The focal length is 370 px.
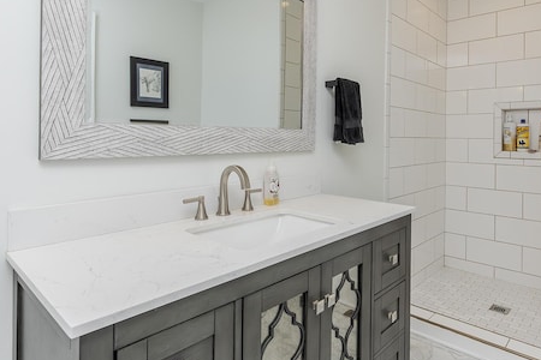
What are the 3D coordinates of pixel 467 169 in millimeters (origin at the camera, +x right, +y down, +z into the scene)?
(1585, -83, 2877)

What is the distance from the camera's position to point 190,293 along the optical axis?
753 mm

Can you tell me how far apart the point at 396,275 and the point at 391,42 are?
4.98ft

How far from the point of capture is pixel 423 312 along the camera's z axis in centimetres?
230

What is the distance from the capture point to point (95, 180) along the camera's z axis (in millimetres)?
1130

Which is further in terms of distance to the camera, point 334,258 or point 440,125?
point 440,125

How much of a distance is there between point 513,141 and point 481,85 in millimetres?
489

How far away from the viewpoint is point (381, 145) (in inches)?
87.7

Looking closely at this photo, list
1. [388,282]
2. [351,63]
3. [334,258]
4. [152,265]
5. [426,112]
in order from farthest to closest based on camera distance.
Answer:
[426,112] → [351,63] → [388,282] → [334,258] → [152,265]

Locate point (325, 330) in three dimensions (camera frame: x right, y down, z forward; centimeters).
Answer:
(16, 42, 108)

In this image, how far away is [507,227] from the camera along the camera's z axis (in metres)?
2.70

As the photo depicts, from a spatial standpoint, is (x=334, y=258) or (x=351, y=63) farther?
(x=351, y=63)

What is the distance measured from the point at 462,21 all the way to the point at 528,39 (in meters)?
0.53

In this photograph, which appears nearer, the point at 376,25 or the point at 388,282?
the point at 388,282

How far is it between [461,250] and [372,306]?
2.11 m

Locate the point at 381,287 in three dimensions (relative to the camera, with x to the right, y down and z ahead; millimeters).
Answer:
(389, 371, 1298)

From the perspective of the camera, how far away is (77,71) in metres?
1.05

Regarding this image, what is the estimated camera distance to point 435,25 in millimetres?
2726

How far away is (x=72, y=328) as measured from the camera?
0.62 metres

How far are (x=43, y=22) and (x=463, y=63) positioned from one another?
286 cm

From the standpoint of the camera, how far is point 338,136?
1.80 meters

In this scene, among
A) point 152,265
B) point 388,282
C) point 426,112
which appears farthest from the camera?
point 426,112

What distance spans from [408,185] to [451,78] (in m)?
1.11
